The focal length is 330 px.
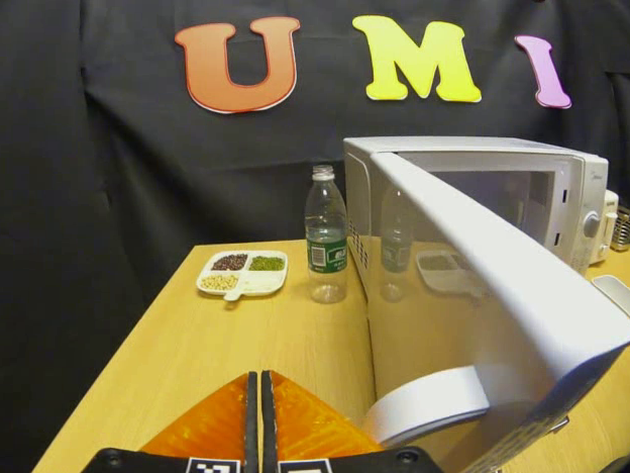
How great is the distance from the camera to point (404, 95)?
72.8 centimetres

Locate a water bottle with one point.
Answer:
(325, 235)

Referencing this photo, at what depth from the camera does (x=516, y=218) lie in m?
0.47

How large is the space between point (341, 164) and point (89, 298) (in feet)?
2.31

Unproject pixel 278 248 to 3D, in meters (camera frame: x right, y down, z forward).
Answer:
(-0.075, 0.027, 0.661)

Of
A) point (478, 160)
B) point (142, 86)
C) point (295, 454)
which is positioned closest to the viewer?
point (295, 454)

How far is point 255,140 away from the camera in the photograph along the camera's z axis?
0.70 m

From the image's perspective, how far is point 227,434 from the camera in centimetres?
8.6

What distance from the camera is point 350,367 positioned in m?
0.33

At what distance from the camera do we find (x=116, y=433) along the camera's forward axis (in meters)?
0.21

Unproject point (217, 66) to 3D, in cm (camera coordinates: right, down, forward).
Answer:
(-21.3, -45.6, 63.5)

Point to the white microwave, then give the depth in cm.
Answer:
(484,169), 34.6 cm

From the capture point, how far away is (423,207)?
0.17m

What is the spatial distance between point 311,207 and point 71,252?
551mm

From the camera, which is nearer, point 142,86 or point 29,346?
point 29,346

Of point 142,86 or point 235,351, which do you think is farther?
point 142,86

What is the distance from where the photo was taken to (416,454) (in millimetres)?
67

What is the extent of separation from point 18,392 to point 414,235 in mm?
833

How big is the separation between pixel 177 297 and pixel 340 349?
281 millimetres
